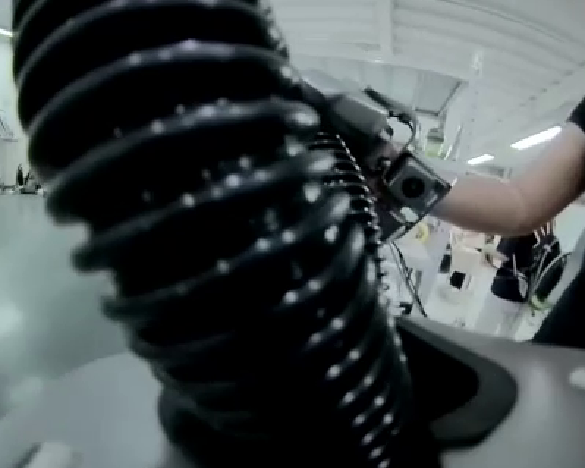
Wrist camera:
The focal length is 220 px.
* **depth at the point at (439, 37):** 1.32 m
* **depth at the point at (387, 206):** 0.18 m
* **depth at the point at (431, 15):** 1.10 m
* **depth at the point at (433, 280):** 0.82 m
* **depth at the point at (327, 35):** 1.96 m
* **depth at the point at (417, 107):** 1.17 m
